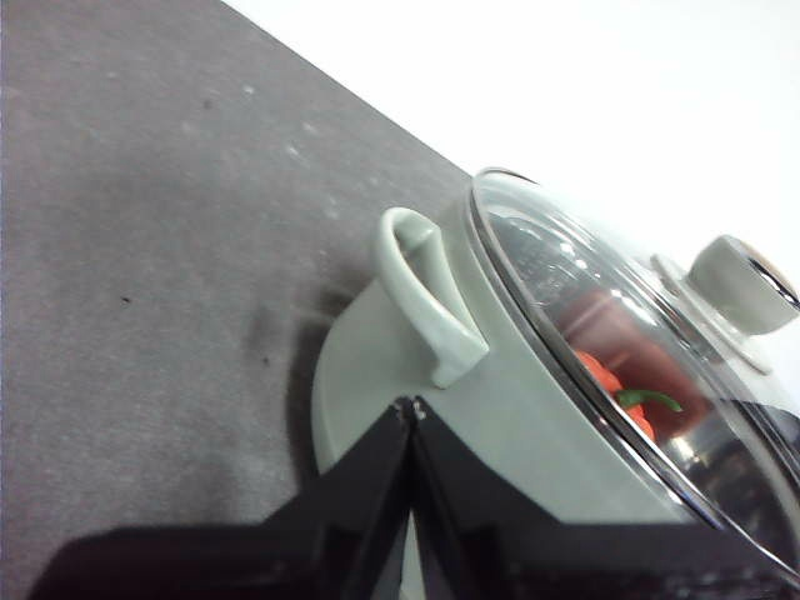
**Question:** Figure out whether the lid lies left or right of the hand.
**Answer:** Confirmed: right.

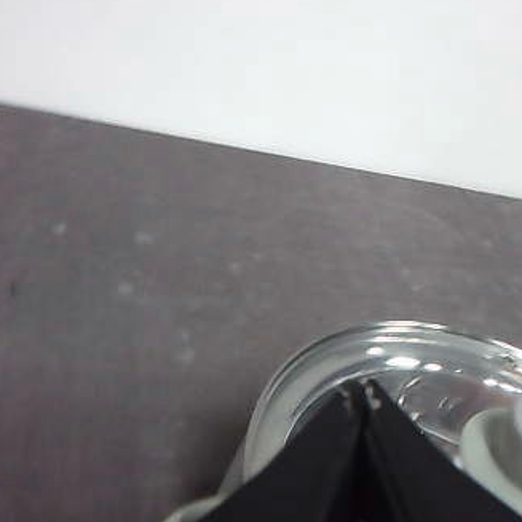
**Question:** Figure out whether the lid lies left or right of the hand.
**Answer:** Confirmed: right.

